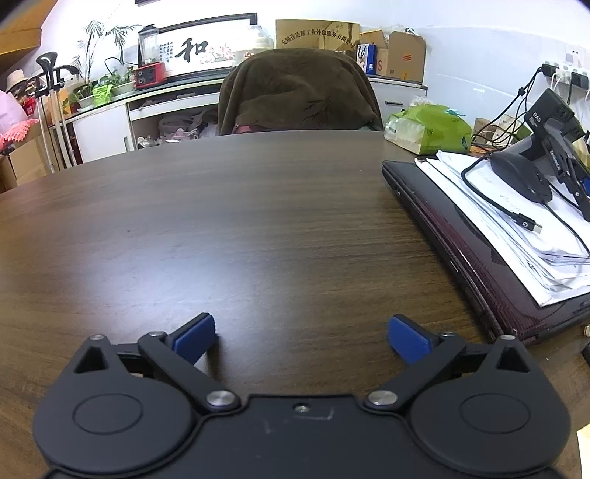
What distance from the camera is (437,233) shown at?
8.03 inches

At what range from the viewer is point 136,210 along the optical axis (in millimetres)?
273

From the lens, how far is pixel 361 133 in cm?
49.1

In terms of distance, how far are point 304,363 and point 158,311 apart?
0.104 m

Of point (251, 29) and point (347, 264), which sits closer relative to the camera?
point (347, 264)

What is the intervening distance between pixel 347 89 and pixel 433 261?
1006 mm

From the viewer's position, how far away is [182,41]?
1412 mm

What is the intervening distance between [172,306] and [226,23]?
84.19 inches

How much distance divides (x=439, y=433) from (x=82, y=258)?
0.979 ft

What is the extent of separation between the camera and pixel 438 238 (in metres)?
0.200

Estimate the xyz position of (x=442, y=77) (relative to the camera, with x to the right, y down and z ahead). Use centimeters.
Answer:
(75.6, -97.5, 115.4)

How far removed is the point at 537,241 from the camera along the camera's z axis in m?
0.161

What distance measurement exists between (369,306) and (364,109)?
1.060 metres

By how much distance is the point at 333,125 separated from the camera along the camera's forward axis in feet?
3.184

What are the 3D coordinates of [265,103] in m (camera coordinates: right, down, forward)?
(-0.150, -0.578, 0.942)

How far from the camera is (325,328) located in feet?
0.534

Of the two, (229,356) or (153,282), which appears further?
(153,282)

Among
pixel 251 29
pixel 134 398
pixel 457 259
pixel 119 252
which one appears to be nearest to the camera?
pixel 134 398

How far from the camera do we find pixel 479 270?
16.1 cm

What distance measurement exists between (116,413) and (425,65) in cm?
186.4

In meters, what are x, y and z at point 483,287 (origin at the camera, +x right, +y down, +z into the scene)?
(0.115, 0.021, 0.151)

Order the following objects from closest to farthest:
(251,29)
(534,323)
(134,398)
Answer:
(134,398) → (534,323) → (251,29)

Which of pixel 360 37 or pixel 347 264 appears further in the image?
pixel 360 37
